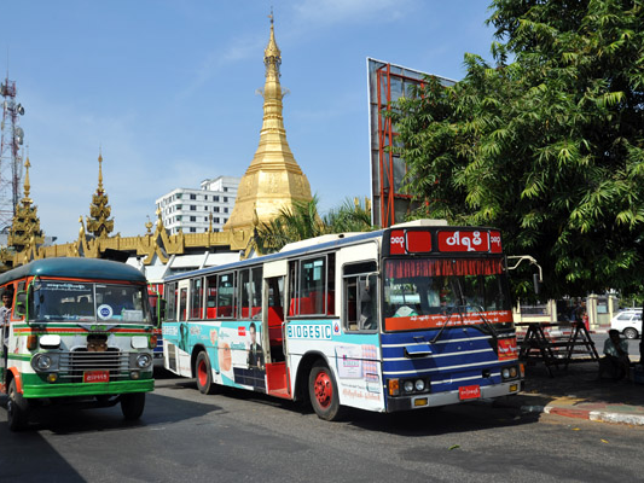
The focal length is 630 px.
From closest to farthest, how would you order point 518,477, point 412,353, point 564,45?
point 518,477, point 412,353, point 564,45

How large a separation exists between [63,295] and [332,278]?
13.6ft

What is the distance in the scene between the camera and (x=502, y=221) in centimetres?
1103

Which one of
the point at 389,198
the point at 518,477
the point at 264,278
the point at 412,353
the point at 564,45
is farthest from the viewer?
the point at 389,198

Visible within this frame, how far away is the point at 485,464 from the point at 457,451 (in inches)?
30.5

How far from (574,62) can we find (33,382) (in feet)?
30.5

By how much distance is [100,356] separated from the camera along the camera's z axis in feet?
31.1

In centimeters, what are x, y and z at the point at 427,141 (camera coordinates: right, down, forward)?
(196, -186, 1189)

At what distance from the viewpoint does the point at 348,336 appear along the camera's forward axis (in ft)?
30.4

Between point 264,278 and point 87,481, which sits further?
point 264,278

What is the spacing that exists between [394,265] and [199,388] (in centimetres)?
750

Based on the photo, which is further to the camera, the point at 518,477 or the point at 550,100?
the point at 550,100

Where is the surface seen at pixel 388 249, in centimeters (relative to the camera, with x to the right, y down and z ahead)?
(91, 11, 871)

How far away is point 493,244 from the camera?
31.4ft

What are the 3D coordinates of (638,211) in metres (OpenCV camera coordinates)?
(4.34, -0.41, 8.79)

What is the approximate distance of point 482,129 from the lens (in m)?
10.1

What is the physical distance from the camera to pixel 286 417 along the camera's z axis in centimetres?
1057

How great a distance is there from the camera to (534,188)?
937 centimetres

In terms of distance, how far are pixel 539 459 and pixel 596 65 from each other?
6.10m

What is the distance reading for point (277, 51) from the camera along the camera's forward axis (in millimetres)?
49863

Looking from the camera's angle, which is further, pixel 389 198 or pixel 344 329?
pixel 389 198

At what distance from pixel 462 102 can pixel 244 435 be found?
671 cm

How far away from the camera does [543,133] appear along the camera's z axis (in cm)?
939
